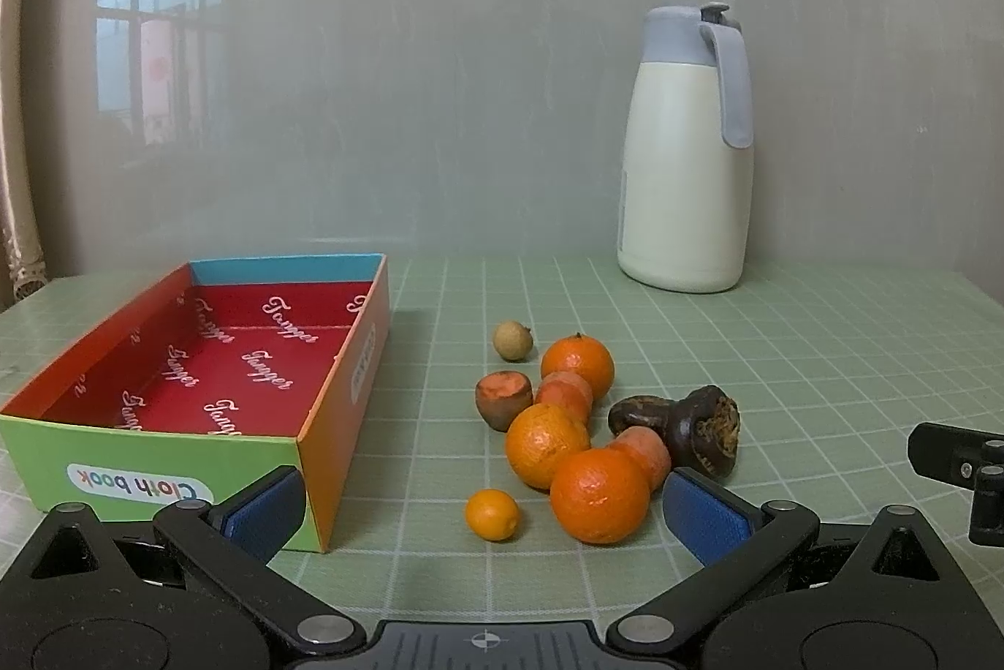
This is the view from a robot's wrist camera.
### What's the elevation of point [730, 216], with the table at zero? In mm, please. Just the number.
76

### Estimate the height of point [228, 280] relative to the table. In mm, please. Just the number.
44

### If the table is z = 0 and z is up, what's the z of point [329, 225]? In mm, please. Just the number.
33

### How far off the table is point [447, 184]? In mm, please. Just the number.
76

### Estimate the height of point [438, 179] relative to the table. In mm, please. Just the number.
82

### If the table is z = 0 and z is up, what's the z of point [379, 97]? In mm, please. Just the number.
177

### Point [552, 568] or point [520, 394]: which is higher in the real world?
point [520, 394]

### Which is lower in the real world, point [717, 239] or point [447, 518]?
point [447, 518]

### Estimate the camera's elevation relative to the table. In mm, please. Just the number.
172

